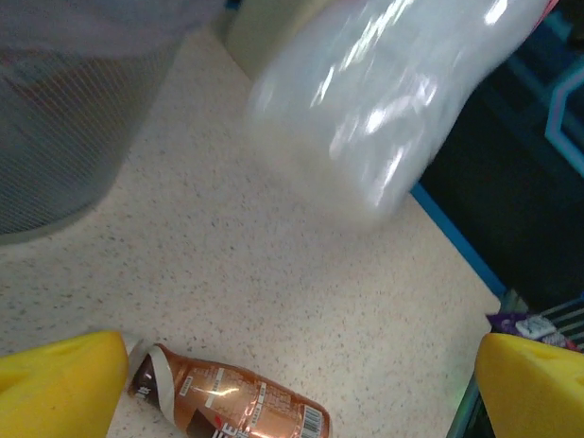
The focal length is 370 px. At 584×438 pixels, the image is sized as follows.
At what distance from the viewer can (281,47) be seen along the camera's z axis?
51.9cm

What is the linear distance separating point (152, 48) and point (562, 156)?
61.8 centimetres

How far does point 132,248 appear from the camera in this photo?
317 mm

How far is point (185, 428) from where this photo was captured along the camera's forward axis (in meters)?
0.227

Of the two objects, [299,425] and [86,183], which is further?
[86,183]

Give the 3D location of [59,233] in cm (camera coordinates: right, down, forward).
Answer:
(-18.4, 1.1, 29.0)

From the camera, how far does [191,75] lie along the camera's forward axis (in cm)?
49.7

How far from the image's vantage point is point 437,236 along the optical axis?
614 mm

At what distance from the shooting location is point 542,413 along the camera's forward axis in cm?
6.9

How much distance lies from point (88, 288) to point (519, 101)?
25.16 inches

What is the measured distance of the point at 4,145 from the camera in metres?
0.187

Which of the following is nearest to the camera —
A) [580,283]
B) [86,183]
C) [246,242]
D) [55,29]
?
[55,29]

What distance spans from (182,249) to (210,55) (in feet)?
1.127

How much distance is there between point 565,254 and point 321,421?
55.2 centimetres

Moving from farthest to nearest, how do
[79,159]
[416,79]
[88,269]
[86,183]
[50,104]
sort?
[88,269] > [86,183] > [79,159] > [50,104] > [416,79]

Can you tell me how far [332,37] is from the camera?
0.095 metres

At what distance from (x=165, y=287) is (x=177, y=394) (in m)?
0.106

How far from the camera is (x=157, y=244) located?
0.331 metres

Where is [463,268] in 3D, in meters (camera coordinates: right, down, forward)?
(0.284, 0.081, 0.604)

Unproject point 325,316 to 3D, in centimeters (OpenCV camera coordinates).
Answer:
(3.6, 10.3, 39.0)

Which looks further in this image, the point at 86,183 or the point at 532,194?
the point at 532,194

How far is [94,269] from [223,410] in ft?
0.497

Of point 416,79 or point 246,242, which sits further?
point 246,242
